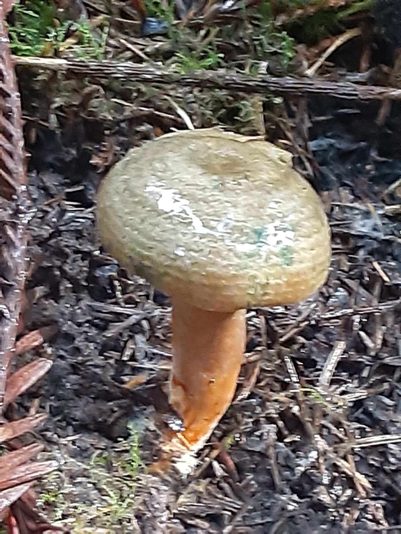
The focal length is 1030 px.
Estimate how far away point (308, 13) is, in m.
0.264
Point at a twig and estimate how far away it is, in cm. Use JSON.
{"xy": [332, 49], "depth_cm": 26.8}
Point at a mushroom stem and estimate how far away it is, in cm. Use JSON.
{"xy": [204, 368], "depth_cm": 23.9}
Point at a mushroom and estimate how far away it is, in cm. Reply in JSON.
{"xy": [212, 251], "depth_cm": 20.4}
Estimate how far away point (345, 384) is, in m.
0.260
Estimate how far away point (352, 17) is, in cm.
26.7
